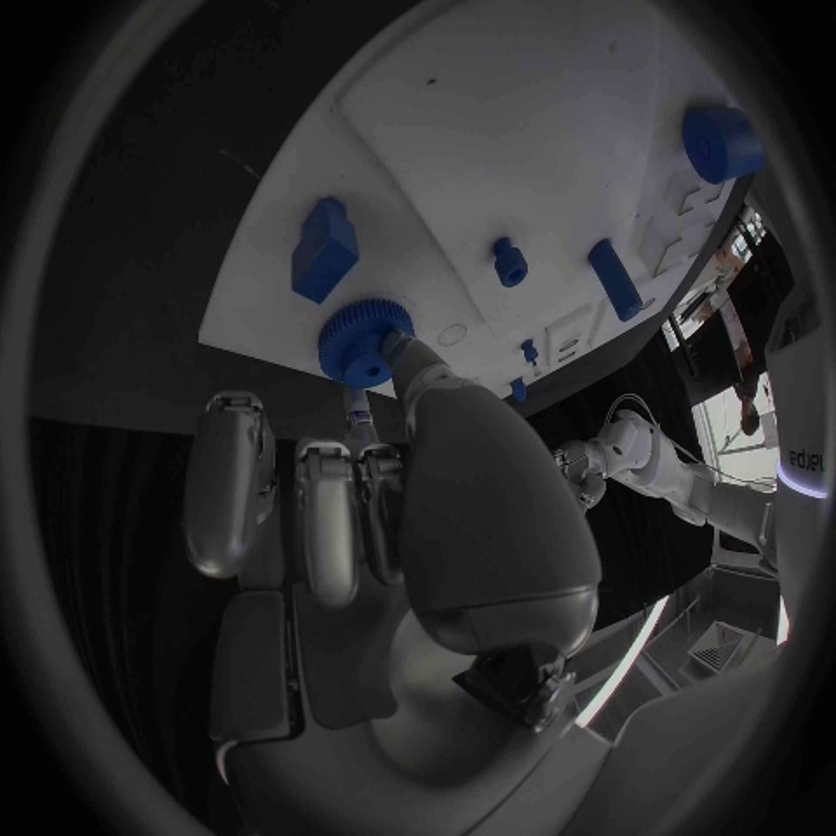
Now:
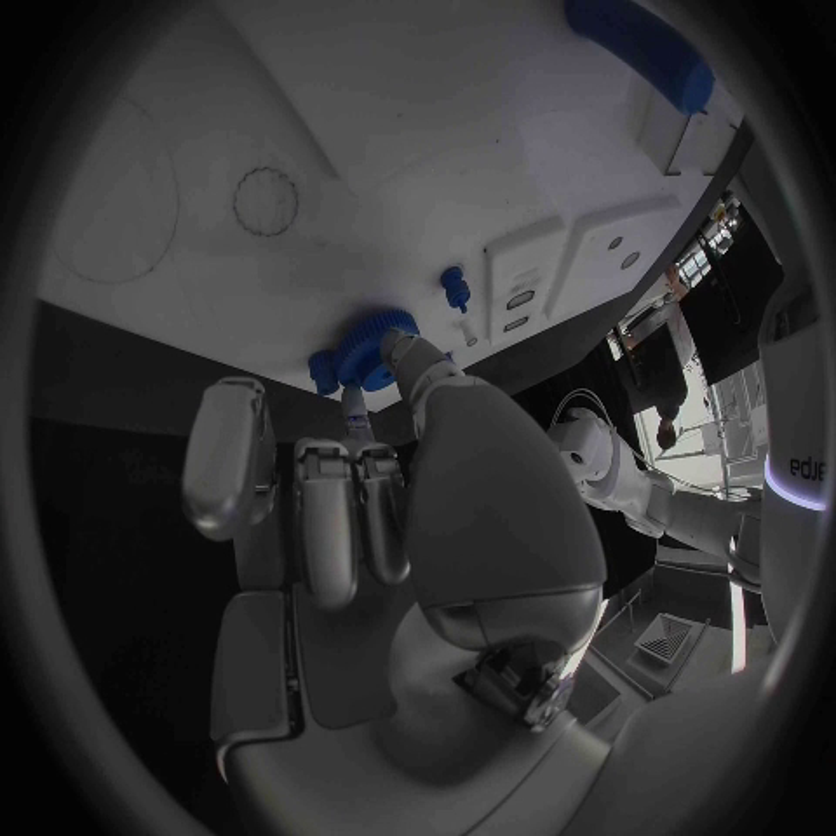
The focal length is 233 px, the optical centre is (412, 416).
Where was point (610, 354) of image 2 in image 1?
[666, 345]
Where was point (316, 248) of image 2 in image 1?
[464, 346]
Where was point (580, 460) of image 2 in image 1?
[620, 452]
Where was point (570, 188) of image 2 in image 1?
[594, 290]
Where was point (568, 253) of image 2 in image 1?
[598, 315]
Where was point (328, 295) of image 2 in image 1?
[463, 363]
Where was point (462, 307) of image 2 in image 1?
[533, 363]
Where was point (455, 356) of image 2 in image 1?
[525, 379]
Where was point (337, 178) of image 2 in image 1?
[482, 323]
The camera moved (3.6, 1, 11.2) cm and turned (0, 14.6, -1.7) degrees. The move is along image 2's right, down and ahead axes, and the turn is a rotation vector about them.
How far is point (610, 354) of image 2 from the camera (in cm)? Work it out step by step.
Match in image 1: (666, 345)
Lens distortion: too large to triangulate
Depth by eye ≈ 120.8 cm
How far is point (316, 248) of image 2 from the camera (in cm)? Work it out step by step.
Match in image 1: (464, 346)
Lens distortion: too large to triangulate
Depth by eye ≈ 8.3 cm
